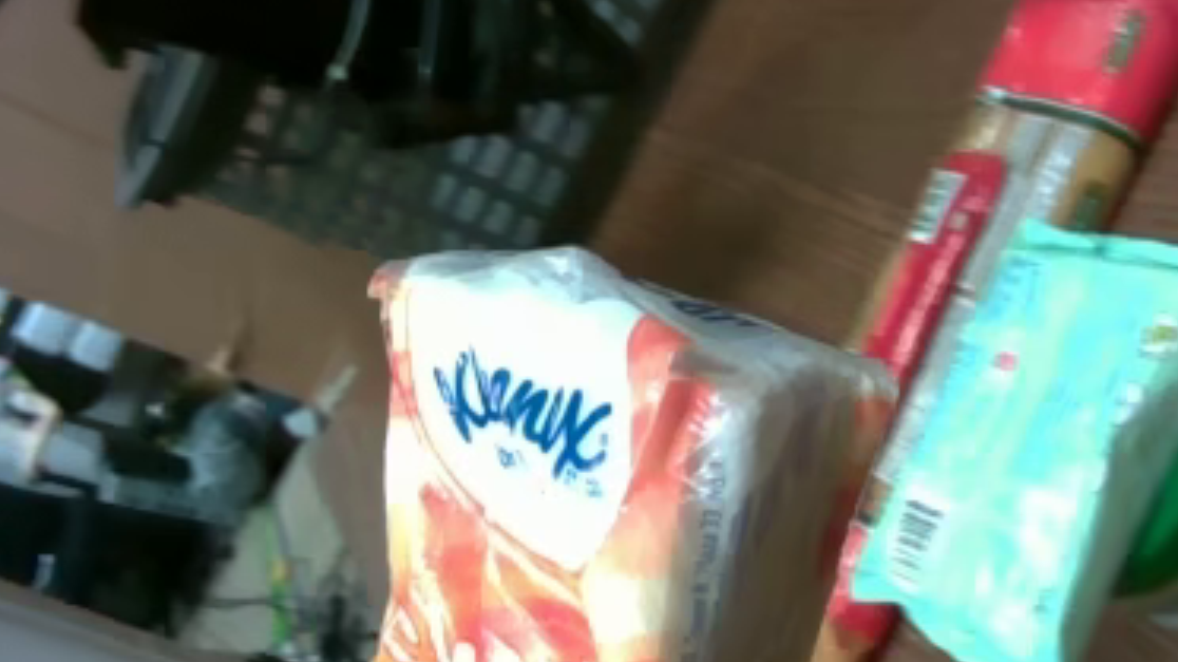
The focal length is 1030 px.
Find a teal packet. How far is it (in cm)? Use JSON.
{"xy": [1049, 464], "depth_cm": 26.9}
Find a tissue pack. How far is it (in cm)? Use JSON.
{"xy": [577, 574], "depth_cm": 9.8}
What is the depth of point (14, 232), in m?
0.850
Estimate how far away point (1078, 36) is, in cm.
40.9
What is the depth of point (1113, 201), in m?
0.401
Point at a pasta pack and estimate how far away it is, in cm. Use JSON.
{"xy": [1021, 163], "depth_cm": 40.7}
